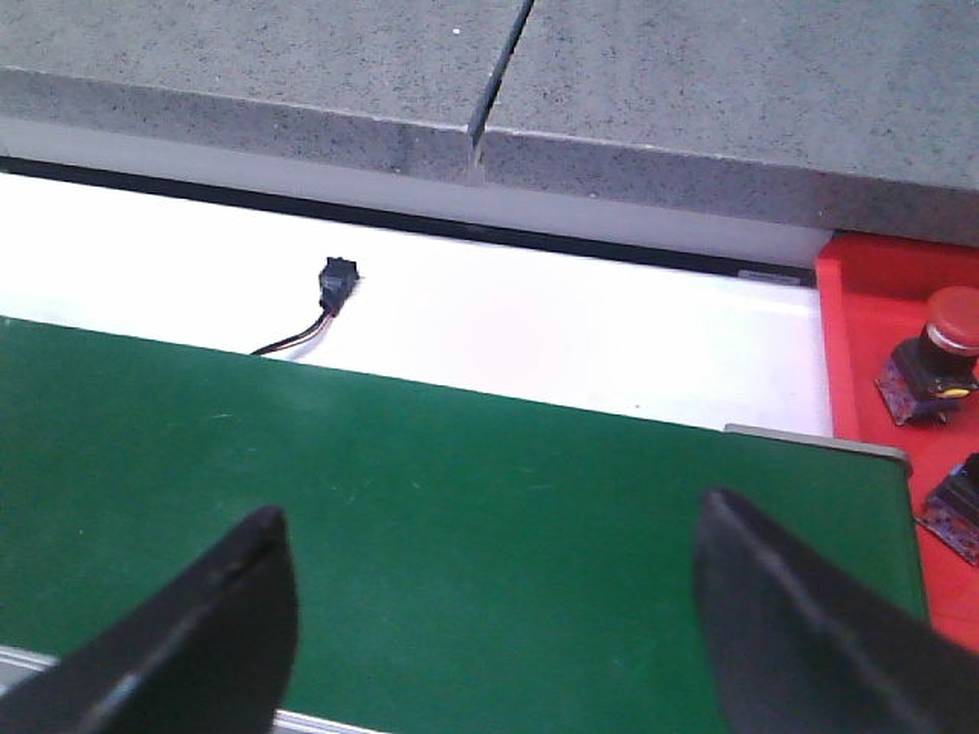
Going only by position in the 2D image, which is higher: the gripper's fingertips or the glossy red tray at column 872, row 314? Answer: The glossy red tray at column 872, row 314.
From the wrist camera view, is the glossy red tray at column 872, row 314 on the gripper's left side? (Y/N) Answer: N.
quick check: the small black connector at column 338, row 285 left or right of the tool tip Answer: Left.
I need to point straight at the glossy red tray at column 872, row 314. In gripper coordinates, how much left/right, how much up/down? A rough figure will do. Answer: 23 cm to the right, then 7 cm down.
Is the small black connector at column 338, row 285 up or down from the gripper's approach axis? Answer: Down.
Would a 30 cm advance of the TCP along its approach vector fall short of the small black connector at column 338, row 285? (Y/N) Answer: Y.
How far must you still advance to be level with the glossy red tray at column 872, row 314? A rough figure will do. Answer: 35 cm.
